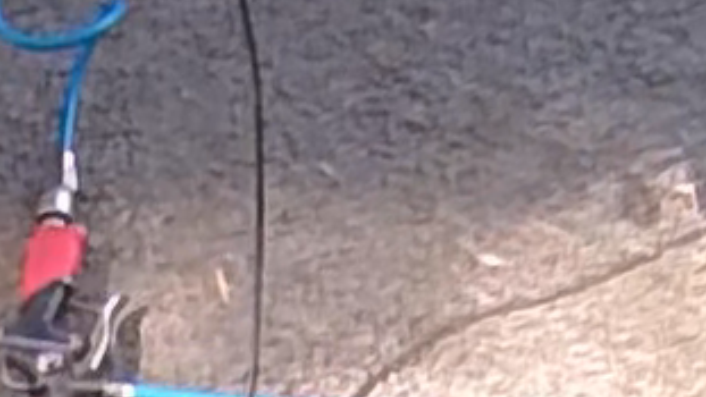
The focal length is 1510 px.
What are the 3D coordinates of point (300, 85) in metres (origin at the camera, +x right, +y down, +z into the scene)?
(-0.038, -0.082, 1.093)

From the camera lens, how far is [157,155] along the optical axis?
1.063 m

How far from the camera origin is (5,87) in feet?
3.645

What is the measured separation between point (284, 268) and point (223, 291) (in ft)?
0.138

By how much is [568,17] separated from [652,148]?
0.146 m

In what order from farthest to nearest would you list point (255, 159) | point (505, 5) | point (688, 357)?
1. point (505, 5)
2. point (255, 159)
3. point (688, 357)

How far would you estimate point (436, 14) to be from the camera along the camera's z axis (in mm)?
1147

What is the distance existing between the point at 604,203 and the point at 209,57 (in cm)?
32.1

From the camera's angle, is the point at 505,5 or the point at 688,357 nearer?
the point at 688,357

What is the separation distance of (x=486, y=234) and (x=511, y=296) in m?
0.054

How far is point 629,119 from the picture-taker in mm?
1062

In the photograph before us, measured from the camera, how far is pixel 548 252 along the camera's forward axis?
3.238 feet

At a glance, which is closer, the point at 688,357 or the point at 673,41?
the point at 688,357

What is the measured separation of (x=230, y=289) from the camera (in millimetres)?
971

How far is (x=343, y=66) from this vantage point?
110.9 cm

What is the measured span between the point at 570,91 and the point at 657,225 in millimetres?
138

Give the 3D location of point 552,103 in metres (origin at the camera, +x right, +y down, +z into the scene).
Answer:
(0.142, -0.068, 1.078)

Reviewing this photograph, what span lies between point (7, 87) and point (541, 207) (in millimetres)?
401

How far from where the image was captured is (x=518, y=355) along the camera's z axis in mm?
933

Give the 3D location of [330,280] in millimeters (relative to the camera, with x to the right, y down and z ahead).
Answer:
(-15, 52, 975)

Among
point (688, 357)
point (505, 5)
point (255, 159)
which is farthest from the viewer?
point (505, 5)

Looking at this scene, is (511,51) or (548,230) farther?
(511,51)

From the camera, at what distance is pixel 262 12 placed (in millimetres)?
1156
